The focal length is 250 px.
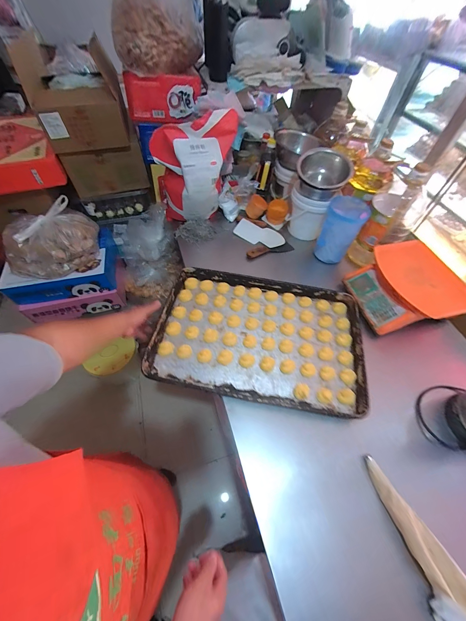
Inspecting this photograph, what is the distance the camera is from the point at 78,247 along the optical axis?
0.955 m

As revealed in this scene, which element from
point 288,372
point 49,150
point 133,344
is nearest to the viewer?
point 288,372

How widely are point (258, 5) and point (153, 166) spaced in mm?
609

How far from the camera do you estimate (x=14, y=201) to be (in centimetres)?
93.9

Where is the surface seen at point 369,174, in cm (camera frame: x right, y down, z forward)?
(45.8, -45.7, 84.6)

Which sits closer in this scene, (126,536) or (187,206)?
(126,536)

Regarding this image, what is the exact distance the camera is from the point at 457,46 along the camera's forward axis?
1356mm

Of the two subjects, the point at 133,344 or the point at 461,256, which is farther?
the point at 461,256

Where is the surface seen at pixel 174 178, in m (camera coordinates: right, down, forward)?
(-0.207, -0.468, 0.893)

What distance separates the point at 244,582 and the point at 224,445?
61.5 centimetres

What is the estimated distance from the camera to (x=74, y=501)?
0.236m

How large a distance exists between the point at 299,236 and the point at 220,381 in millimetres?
666

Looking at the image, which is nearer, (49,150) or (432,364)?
(432,364)

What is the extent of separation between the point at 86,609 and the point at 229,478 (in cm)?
117.1

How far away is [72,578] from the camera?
0.678 ft

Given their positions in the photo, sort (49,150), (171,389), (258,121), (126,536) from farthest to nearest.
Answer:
(171,389)
(258,121)
(49,150)
(126,536)

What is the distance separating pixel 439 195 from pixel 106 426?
7.594 ft

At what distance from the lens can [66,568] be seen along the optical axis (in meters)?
0.205

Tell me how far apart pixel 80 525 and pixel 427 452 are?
2.505 feet

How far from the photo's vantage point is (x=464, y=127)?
722 mm

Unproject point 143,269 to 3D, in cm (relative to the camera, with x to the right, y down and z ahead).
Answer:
(-42.3, -19.4, 119.6)

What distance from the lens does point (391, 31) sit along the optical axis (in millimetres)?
1403

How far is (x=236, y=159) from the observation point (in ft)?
3.570
